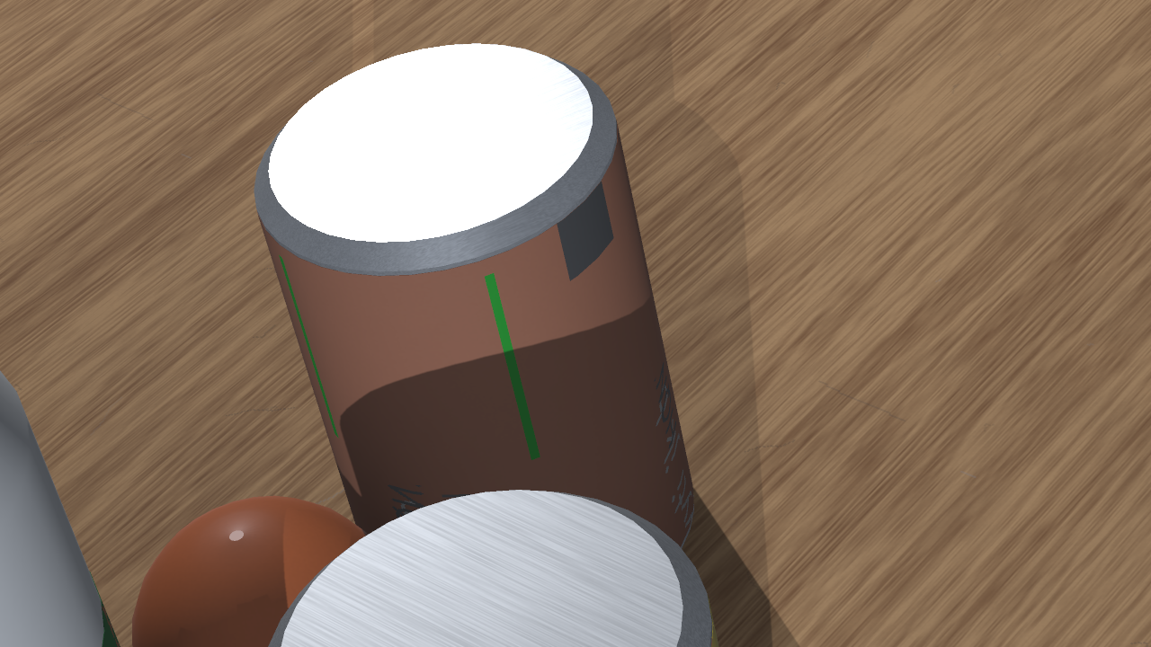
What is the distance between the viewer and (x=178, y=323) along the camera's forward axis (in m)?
0.71

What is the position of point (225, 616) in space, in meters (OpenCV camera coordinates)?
(-0.069, 0.057, 0.547)

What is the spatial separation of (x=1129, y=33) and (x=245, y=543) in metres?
0.30

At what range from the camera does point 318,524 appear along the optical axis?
0.56 meters

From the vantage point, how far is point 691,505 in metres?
0.61

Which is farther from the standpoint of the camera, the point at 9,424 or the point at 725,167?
the point at 725,167

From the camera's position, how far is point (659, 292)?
0.68 meters

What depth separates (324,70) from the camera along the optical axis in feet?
2.58

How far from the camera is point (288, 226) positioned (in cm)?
54.5

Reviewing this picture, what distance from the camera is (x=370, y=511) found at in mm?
588

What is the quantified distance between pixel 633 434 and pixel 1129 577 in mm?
108

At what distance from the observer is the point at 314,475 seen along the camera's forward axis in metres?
0.65

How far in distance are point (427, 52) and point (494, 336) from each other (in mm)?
72

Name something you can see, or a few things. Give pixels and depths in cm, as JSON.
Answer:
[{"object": "can", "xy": [474, 287], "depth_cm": 53.5}]

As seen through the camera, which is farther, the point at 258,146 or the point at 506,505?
the point at 258,146

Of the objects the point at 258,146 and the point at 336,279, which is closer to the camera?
the point at 336,279

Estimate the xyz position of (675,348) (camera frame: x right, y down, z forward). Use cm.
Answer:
(2.4, 0.6, 66.6)

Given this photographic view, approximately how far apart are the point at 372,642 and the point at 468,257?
0.10 metres
